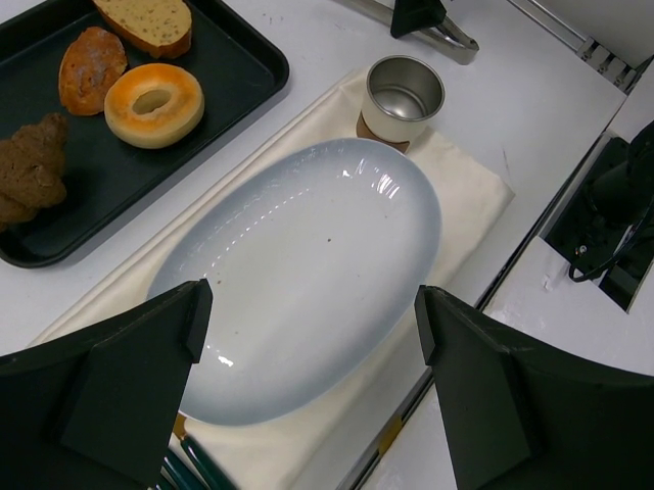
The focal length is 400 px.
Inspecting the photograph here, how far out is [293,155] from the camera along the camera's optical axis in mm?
399

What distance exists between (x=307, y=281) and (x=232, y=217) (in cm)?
9.4

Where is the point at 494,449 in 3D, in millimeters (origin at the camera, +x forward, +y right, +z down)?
(87, 37, 44)

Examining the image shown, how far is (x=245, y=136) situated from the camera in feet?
1.432

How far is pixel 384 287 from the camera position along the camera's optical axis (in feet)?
1.303

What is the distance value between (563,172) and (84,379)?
0.550 m

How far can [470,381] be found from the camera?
0.101m

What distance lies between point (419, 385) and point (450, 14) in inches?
19.11

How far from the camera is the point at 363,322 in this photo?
382mm

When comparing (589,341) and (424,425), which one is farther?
(589,341)

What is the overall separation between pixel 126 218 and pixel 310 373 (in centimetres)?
23.0

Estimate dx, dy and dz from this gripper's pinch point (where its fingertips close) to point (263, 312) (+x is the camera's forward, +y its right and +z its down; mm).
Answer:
(224, -53, 43)

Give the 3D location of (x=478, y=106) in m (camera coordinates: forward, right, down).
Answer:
(0.502, 0.191, -0.179)

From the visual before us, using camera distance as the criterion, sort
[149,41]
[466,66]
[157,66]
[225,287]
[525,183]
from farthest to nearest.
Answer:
[466,66] > [525,183] > [149,41] > [157,66] > [225,287]

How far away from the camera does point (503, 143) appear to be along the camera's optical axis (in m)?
0.490

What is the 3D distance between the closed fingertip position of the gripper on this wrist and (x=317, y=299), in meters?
0.238

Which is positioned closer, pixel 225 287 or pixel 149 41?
pixel 225 287

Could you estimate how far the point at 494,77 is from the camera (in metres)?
0.521

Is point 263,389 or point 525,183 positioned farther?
point 525,183

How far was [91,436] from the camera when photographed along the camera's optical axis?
81 mm

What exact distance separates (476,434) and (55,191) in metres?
0.377

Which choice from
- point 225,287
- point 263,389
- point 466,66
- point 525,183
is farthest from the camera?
point 466,66

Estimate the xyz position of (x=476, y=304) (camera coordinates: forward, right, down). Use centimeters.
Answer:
(42.4, 15.9, 5.9)

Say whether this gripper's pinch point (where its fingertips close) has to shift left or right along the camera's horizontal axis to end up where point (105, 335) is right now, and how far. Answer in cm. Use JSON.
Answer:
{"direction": "left", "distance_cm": 4.5}

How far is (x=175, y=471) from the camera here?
320 mm

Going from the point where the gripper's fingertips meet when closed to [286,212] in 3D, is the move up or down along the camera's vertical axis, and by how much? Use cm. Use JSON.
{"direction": "up", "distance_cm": 5.3}

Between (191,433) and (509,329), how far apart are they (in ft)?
1.035
